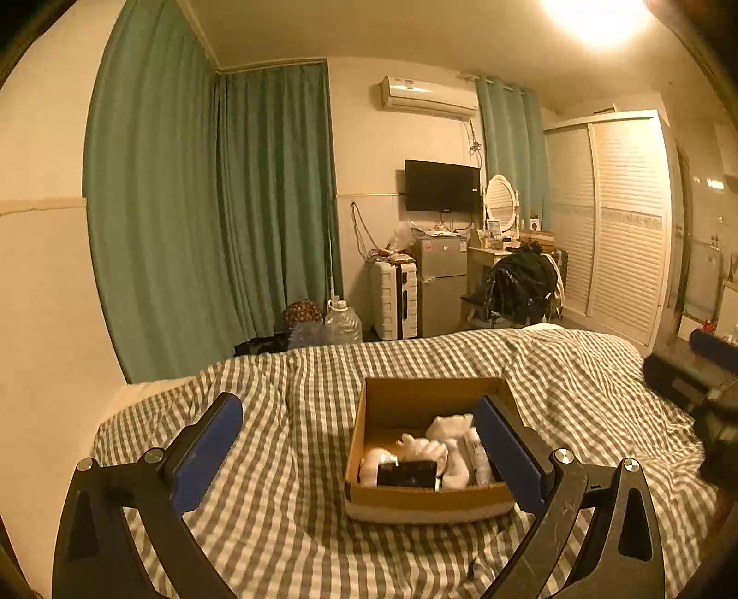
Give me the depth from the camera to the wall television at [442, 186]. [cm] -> The depth is 214.0 centimeters.
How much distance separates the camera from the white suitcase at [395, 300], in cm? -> Looks like 197.5 centimeters.
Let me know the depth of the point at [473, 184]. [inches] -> 85.7 inches or so.
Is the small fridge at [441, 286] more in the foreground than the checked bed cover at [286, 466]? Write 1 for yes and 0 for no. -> 0
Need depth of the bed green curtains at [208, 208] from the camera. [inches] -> 65.8 inches from the camera.
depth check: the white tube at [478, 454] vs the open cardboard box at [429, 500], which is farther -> Farther: the white tube
